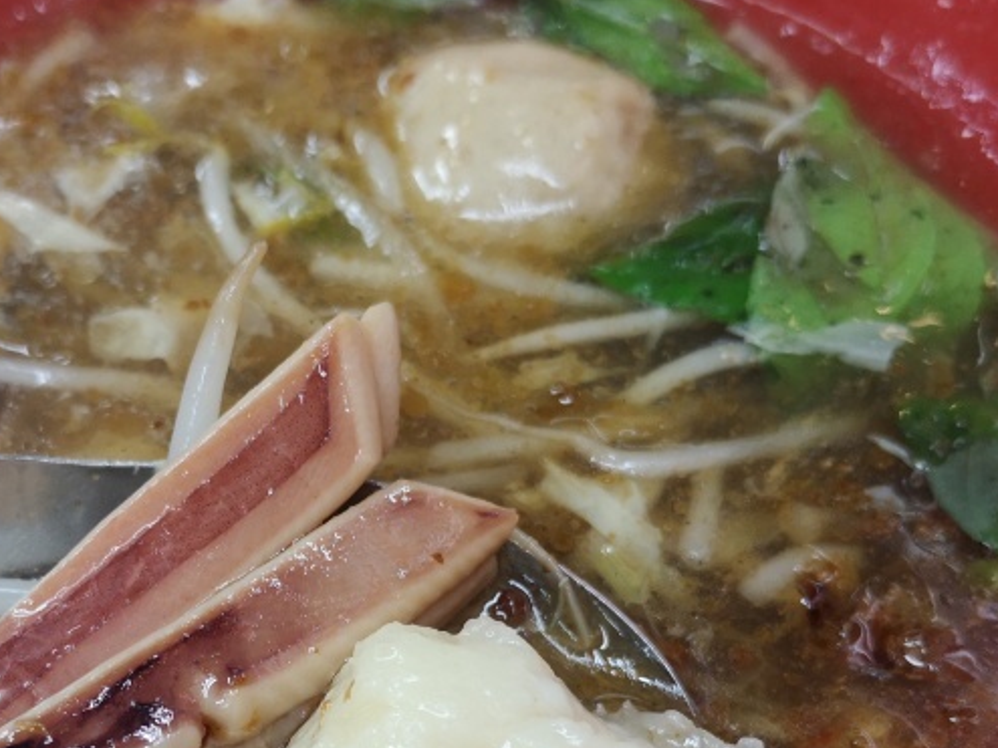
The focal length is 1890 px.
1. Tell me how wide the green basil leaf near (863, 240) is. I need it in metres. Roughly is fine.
0.02 metres
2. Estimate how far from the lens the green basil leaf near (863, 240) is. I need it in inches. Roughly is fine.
7 inches
